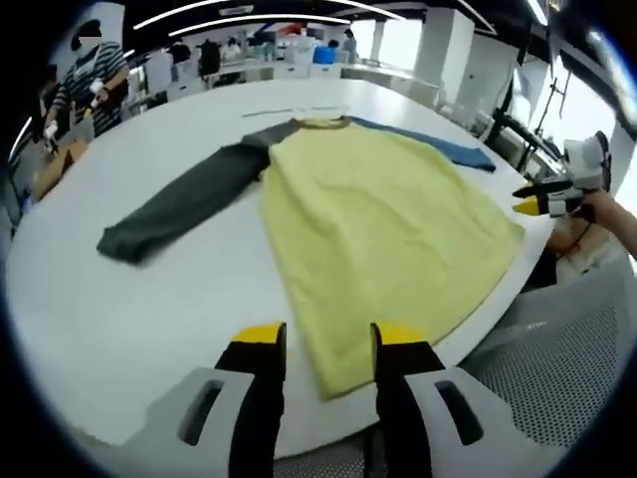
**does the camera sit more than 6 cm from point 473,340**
Yes

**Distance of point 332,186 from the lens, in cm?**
25.6

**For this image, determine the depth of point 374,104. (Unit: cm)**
57.9

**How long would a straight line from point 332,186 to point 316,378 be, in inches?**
8.2

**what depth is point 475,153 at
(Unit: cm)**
40.8

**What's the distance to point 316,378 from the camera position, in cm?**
12.5

